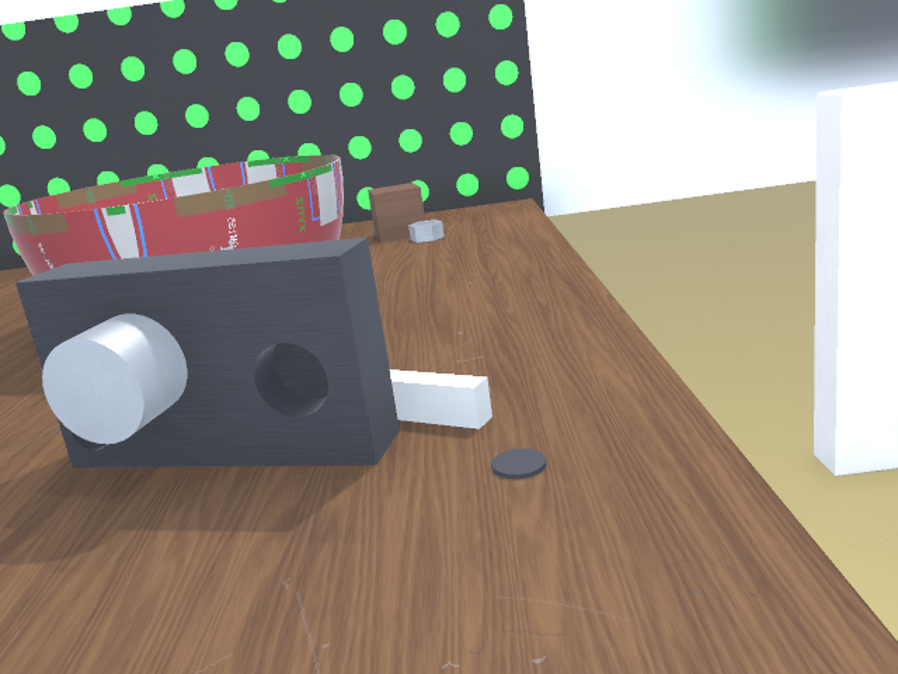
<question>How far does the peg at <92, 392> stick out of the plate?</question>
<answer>1.1 inches</answer>
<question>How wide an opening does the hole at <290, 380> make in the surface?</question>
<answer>1.1 inches</answer>
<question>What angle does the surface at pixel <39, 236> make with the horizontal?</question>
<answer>85°</answer>
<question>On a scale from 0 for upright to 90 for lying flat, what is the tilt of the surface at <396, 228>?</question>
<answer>0°</answer>
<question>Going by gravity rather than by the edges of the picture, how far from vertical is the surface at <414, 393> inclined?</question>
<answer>0°</answer>
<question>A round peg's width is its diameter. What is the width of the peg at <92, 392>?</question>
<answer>1.5 inches</answer>
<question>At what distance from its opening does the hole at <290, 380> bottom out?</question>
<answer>0.6 inches</answer>
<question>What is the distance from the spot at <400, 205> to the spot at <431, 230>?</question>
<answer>1.7 inches</answer>
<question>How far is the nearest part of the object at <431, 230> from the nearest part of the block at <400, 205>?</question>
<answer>0.2 inches</answer>
